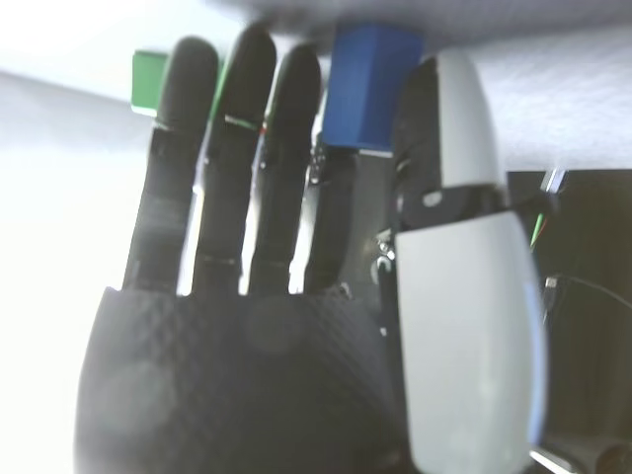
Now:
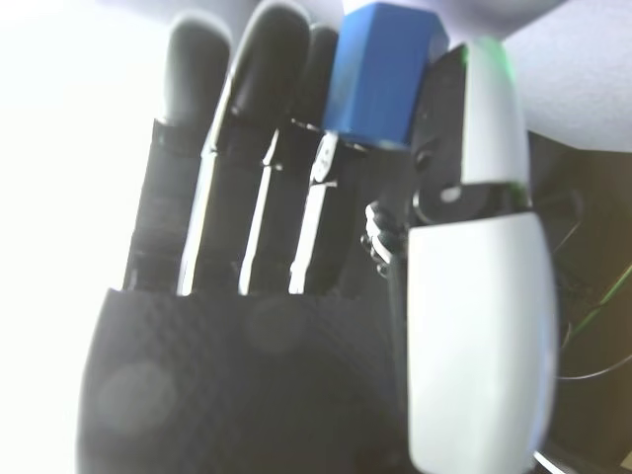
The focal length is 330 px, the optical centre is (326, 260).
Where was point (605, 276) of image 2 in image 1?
[546, 269]
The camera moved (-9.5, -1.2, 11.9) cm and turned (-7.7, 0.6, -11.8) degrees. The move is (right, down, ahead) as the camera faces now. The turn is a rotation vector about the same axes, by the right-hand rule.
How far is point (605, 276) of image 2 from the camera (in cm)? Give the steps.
In image 1: (546, 269)
Lens distortion: too large to triangulate
Estimated depth ≈ 78.7 cm
